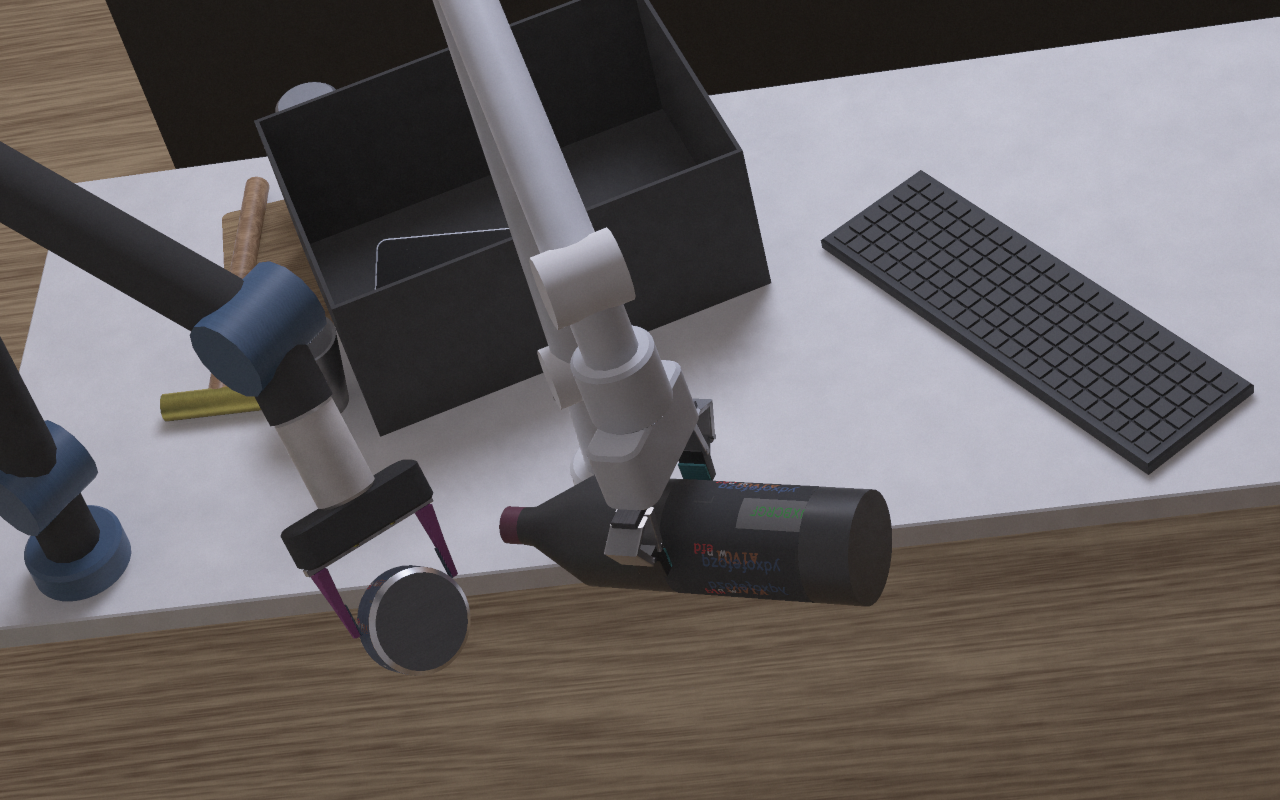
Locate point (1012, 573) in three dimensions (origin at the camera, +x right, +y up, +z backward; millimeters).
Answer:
(449, -209, -3285)

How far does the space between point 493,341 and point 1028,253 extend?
505 millimetres

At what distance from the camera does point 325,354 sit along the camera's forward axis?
252.7 cm

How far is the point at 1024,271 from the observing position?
8.286ft

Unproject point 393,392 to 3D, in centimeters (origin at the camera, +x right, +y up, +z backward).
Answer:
(-22.9, 0.7, -253.0)

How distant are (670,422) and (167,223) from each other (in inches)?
38.52

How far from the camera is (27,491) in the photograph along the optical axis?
239.0cm

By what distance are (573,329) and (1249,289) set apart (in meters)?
0.80

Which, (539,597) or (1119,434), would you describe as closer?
(1119,434)

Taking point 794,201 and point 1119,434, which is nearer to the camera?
point 1119,434

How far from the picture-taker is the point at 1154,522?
10.820 ft

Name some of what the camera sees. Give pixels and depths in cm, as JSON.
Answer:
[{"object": "bottle", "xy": [726, 540], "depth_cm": 204.2}, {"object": "keyboard", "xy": [1039, 321], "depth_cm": 247.8}]

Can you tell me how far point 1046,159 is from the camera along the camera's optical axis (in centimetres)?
265.0

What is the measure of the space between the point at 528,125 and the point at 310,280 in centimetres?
79.8

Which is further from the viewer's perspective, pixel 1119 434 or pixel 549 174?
pixel 1119 434

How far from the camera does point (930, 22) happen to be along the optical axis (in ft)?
10.39

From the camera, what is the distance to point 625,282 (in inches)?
75.77

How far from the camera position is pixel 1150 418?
2372 mm
